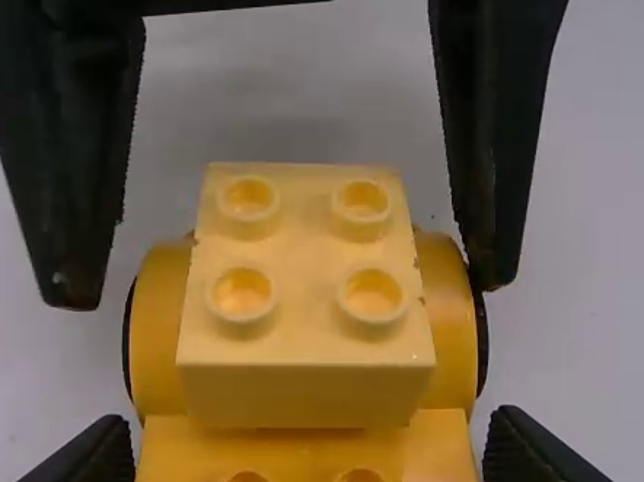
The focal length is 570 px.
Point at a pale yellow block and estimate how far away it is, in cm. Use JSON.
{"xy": [286, 344], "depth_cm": 7.2}
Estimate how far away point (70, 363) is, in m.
0.120
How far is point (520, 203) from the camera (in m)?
0.086
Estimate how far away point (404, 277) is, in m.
0.076
